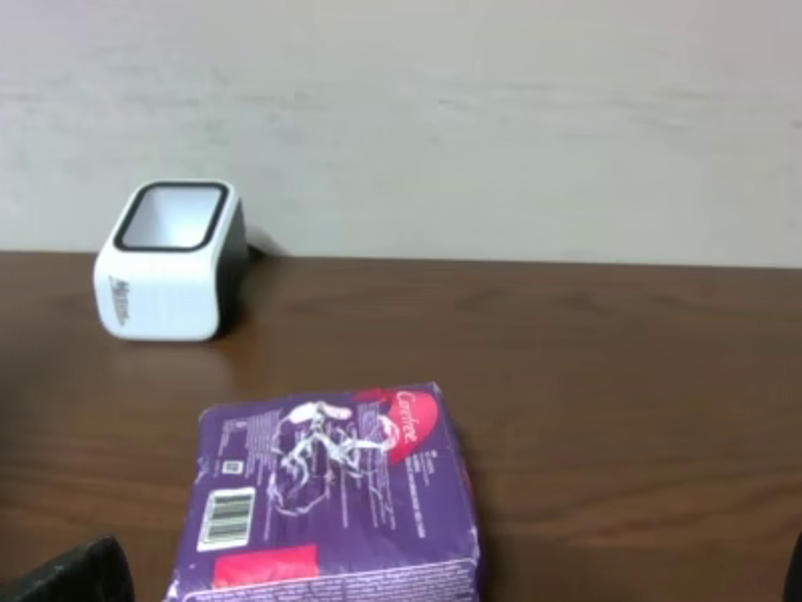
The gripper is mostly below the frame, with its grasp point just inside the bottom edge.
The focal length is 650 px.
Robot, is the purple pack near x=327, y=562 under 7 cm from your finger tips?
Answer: no
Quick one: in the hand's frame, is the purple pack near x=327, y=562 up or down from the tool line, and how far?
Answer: 8.7 cm down
